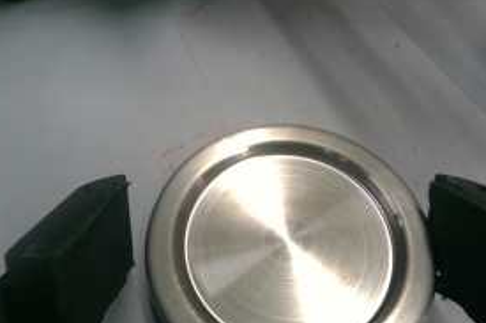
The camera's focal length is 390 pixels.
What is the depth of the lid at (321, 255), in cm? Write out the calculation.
Physical size ≈ 6.0 cm
Endpoints: (147, 255), (428, 255)
Size in pixels = 428 − 147 = 281 px
Distance from the camera = focal length × physical size ÷ size in pixels = 390 × 6.0 ÷ 281 = 8.3 cm
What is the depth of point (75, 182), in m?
0.127
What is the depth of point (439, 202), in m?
0.085
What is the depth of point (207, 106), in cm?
14.5
